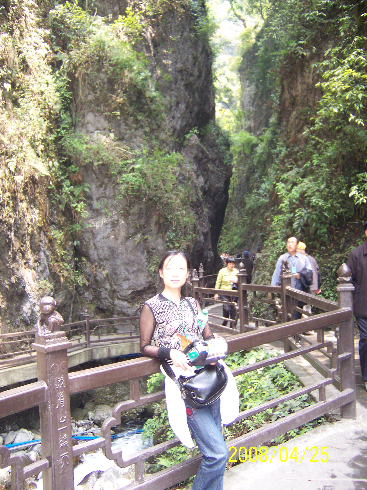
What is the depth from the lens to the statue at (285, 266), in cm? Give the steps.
Opposite edges: (285, 259), (285, 274)
True size parallel to the image plane ~ 22.0 cm
Size in the image = 274 - 259 = 15 px
Focal length ~ 470 px
Depth = focal length * true size / size in the image = 470 * 22.0 / 15 = 689.3 cm
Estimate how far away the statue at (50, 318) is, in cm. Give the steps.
Opposite edges: (49, 296), (49, 333)
True size parallel to the image plane ~ 19.4 cm
Size in the image = 333 - 296 = 37 px
Depth = focal length * true size / size in the image = 470 * 19.4 / 37 = 246.4 cm
